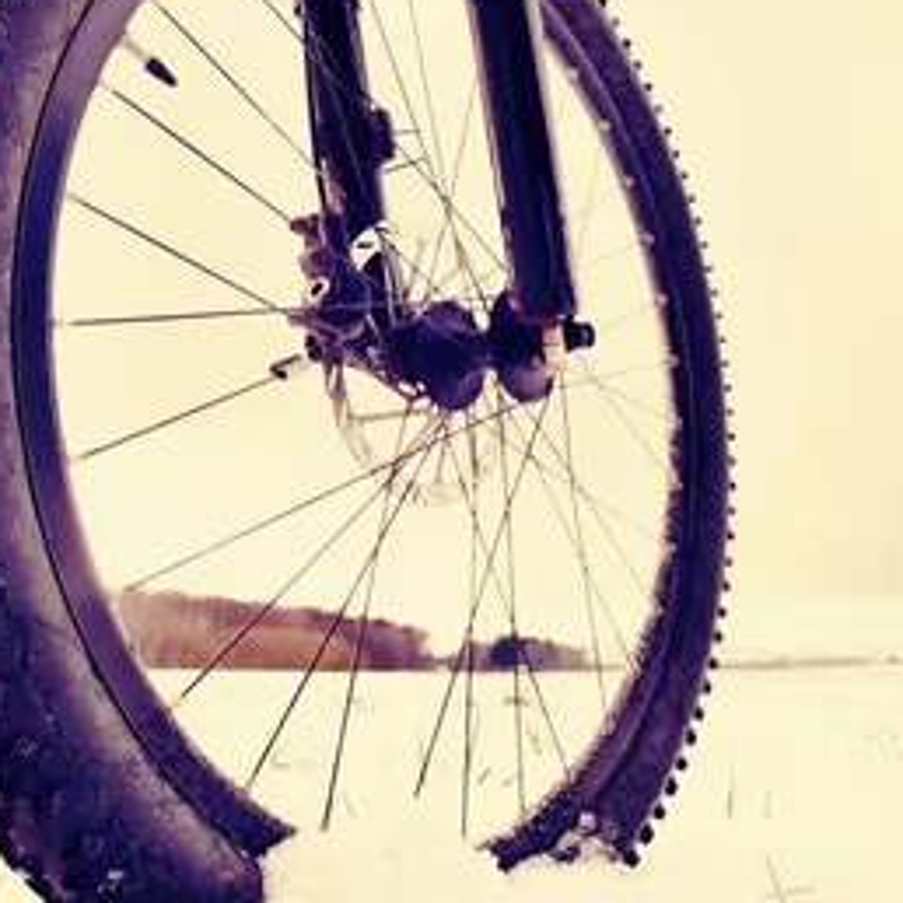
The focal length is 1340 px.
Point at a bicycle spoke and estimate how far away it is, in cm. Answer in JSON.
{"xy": [358, 663], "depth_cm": 75.1}
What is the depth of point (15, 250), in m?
0.516
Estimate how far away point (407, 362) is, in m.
0.779
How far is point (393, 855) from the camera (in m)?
0.579
